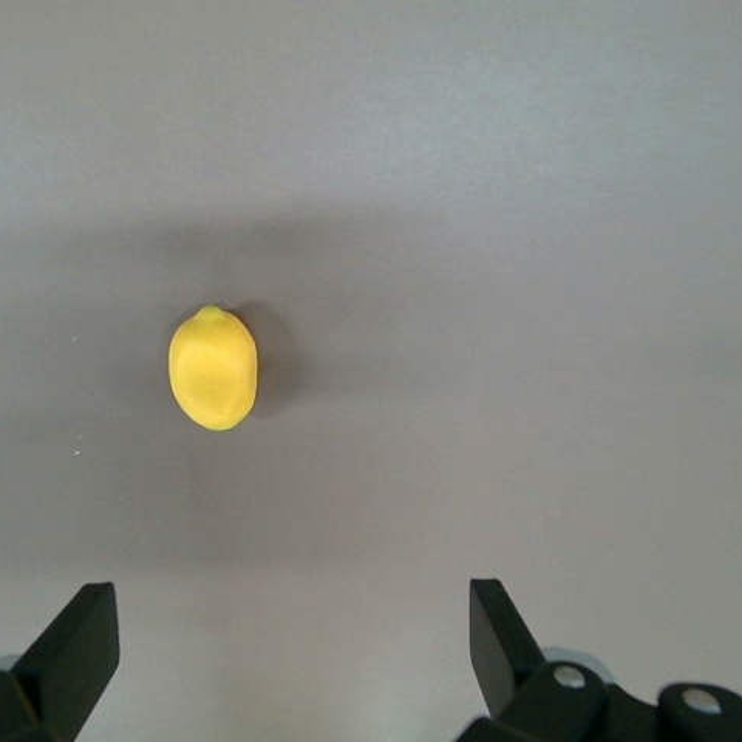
**Question:** does the lemon at pixel (214,370) fall within 20 inches of gripper tips
**Answer:** yes

